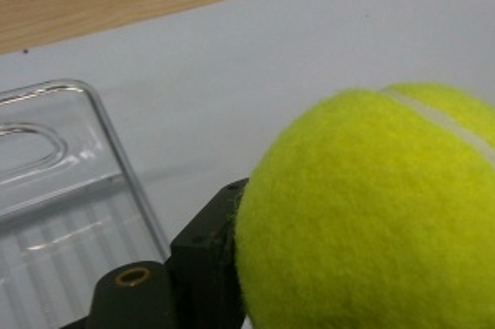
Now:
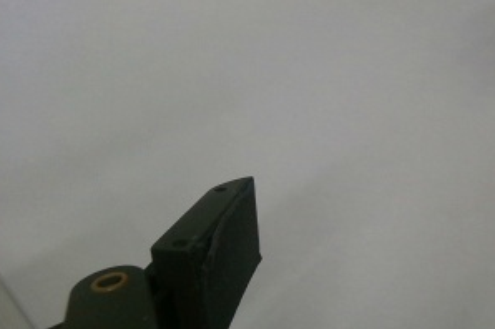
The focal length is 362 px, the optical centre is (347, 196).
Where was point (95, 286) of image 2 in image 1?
on the gripper
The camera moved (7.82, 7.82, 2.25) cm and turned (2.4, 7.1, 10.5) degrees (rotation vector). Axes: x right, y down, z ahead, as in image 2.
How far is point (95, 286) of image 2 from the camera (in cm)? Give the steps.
Match in image 1: it moves with the camera, so can't triangulate
Depth by eye ≈ 6.3 cm
